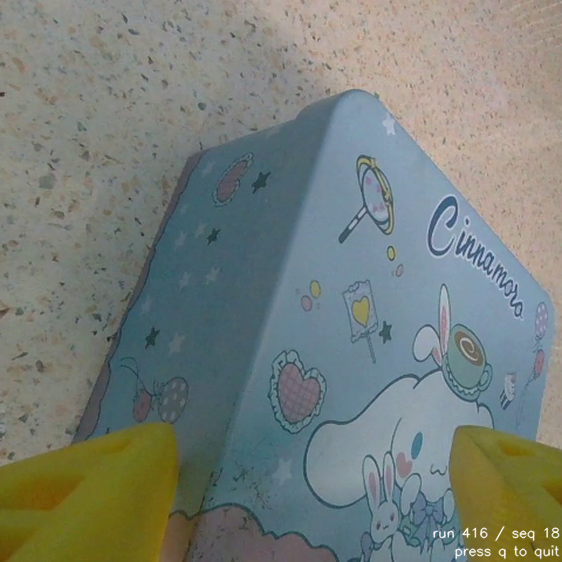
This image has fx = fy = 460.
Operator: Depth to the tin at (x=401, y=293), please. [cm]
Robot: About 12.9 cm.
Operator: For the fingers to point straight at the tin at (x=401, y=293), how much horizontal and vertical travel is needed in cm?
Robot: Right: 2.4 cm and up: 1.1 cm.
